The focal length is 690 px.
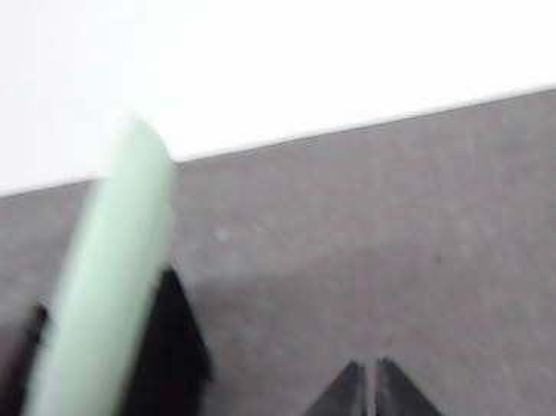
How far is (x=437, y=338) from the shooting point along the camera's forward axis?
414mm

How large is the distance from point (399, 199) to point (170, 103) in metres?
0.29

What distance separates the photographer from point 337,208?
1.954 ft

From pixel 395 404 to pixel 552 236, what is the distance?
414 millimetres

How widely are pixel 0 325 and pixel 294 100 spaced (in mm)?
356

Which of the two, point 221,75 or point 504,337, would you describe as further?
point 221,75

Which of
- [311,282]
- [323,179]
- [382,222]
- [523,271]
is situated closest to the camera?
[523,271]

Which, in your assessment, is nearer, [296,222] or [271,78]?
[296,222]

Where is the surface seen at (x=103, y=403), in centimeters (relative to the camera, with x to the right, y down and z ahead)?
(-6.8, 7.7, 28.5)

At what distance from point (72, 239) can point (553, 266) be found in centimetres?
43.2

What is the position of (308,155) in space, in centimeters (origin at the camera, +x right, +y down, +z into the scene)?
(3.1, -5.4, 71.3)

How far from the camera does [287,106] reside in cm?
74.8

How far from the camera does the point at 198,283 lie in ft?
1.78

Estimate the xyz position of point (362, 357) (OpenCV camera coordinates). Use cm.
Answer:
(5.1, 9.1, 41.8)

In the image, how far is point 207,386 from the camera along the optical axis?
17.08 inches

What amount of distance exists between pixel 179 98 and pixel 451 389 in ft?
1.57

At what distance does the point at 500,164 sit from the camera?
1.957 feet

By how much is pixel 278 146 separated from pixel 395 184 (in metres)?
0.18

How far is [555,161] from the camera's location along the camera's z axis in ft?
1.89

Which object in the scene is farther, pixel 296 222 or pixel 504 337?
pixel 296 222

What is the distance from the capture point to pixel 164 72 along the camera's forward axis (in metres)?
0.74

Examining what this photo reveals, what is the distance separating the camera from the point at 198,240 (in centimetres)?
60.5

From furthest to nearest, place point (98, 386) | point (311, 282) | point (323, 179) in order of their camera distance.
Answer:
point (323, 179), point (311, 282), point (98, 386)
